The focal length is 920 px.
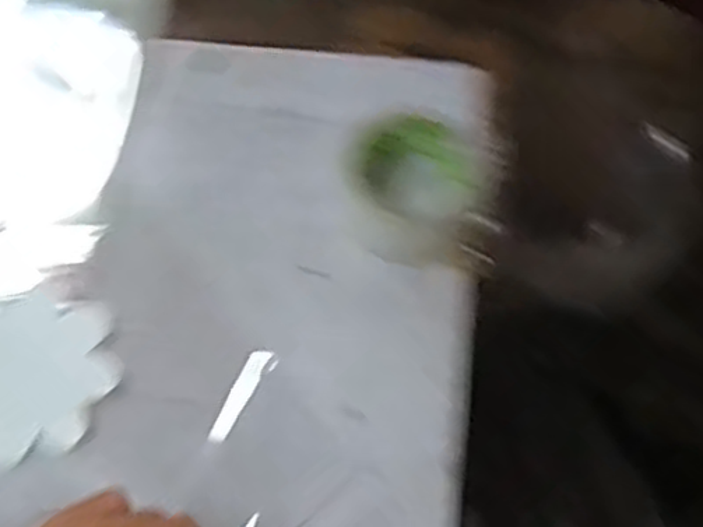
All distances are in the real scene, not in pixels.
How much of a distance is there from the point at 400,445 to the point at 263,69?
30.9cm

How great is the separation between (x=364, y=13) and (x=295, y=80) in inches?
4.76

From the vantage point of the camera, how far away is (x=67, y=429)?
57.3 centimetres

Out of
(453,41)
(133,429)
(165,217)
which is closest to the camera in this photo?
(133,429)

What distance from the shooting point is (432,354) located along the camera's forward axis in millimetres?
592

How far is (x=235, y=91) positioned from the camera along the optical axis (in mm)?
688

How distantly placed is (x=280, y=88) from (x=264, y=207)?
0.355 feet

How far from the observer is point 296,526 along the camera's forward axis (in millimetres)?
552

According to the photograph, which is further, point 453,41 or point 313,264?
point 453,41

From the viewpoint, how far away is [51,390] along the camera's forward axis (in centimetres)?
58.2

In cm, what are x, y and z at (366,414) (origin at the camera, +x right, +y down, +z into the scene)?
(1.0, 9.5, 58.0)

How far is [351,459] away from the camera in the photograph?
0.569 metres

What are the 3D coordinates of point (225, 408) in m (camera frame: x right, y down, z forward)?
(-0.075, 0.087, 0.549)

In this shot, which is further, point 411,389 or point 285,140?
point 285,140

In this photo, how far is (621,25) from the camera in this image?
4.392 feet

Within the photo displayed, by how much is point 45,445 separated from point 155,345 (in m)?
0.091

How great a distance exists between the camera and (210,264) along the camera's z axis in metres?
0.614

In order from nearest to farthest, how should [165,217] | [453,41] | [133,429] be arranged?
1. [133,429]
2. [165,217]
3. [453,41]

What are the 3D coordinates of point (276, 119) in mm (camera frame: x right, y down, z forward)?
(-56, -106, 671)

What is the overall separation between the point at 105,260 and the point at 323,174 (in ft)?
0.529

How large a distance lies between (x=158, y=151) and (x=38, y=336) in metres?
0.157

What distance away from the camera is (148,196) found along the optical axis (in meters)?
0.640
